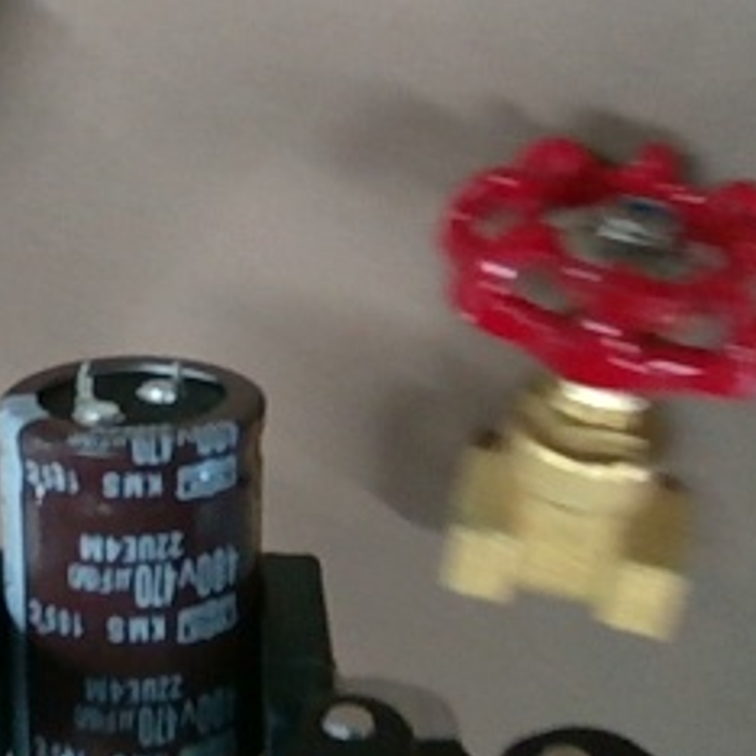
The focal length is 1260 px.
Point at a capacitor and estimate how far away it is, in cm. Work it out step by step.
Pixel: (127, 453)
Opposite edges: (8, 594), (256, 594)
Size in pixels = 256 - 8 = 248 px
Physical size ≈ 2.8 cm
Distance = focal length * physical size / size in pixels = 1260 * 2.8 / 248 = 14.2 cm
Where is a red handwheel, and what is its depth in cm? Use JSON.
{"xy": [644, 285], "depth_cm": 16.0}
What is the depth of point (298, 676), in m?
0.129
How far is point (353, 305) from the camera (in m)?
0.213
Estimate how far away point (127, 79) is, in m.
0.213
